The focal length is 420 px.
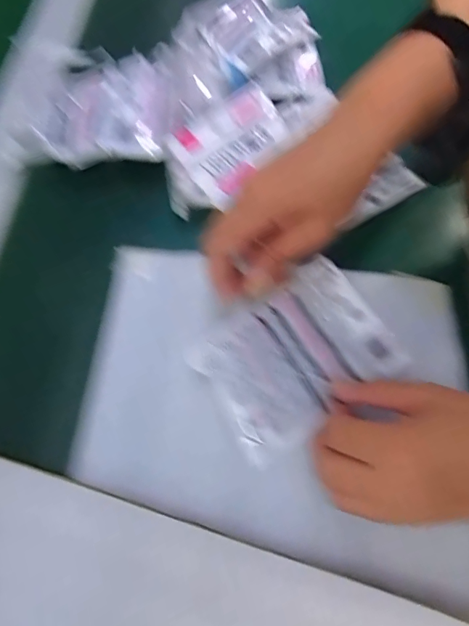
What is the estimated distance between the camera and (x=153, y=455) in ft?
0.91

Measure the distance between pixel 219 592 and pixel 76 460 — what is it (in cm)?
12.0

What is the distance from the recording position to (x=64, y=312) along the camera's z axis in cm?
35.4

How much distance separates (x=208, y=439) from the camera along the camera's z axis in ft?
0.93

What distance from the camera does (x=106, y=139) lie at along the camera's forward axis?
350 mm

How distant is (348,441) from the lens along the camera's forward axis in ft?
0.82

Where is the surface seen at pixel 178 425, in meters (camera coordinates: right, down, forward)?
(-0.038, 0.078, 0.288)

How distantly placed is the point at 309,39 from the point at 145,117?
18.6 cm

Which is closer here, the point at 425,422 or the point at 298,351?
the point at 425,422

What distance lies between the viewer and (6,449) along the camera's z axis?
0.896 feet

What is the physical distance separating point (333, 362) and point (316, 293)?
2.15 inches

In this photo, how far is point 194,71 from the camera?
0.39m

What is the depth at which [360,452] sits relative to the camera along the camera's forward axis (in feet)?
0.80

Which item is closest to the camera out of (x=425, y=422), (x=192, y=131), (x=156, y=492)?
(x=425, y=422)

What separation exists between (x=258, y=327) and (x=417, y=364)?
11.9cm

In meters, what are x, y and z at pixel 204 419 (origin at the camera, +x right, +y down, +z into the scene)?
(-0.021, 0.074, 0.290)

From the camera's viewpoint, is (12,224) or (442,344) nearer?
(442,344)

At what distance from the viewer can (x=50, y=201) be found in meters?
0.38

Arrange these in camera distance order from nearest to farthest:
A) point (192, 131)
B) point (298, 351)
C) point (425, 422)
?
point (425, 422) → point (298, 351) → point (192, 131)

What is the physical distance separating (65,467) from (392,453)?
20.4 cm

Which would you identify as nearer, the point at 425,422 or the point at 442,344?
the point at 425,422

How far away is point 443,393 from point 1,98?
445mm

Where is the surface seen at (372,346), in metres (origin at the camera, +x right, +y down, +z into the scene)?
(0.102, 0.025, 0.309)
